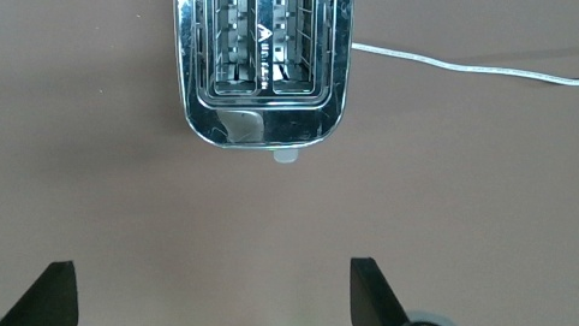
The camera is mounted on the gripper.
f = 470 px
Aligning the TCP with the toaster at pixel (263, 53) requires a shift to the right.
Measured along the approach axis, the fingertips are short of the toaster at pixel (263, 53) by 258 mm.
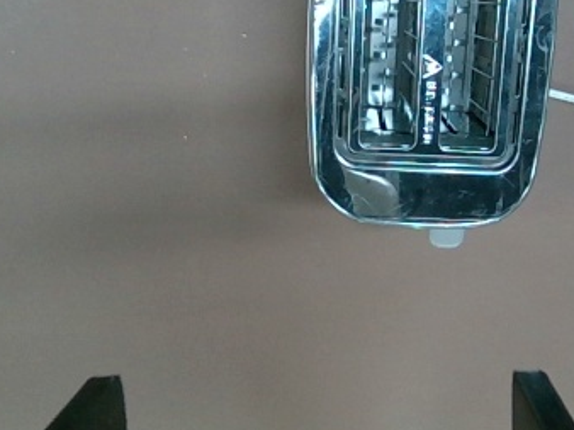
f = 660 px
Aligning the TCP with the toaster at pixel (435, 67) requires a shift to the right.
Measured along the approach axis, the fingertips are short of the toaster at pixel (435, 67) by 264 mm.
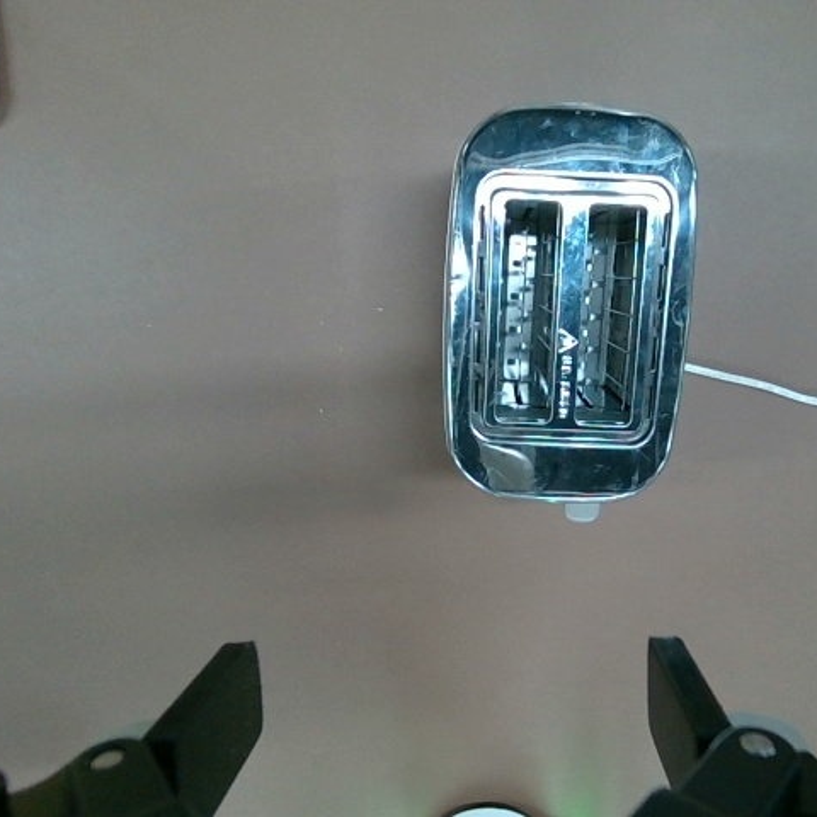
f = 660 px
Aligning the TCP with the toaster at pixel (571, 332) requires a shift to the right.
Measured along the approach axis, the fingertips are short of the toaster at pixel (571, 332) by 264 mm.
